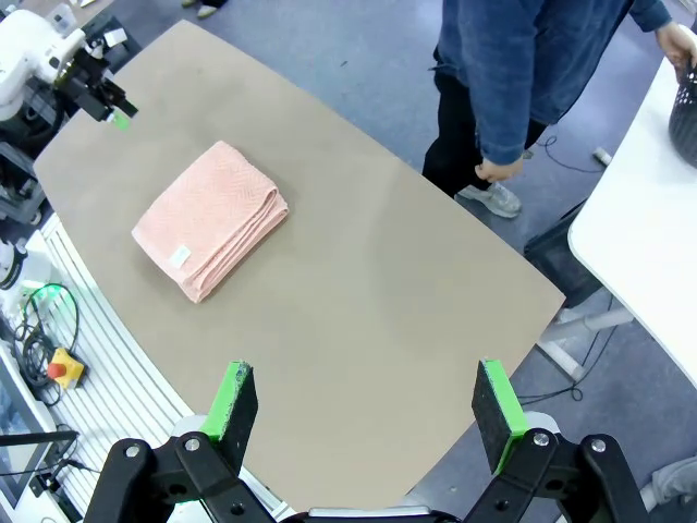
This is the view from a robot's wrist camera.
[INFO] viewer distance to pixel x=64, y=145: 823 millimeters.
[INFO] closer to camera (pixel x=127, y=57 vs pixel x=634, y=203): Pixel x=634, y=203.
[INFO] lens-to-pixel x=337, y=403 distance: 627 millimeters.
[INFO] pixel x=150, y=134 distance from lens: 798 millimeters.
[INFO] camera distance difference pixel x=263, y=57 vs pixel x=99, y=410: 1159 millimeters.
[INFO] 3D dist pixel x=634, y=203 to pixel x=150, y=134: 1085 millimeters.
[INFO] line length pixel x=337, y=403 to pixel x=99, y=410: 620 millimeters.
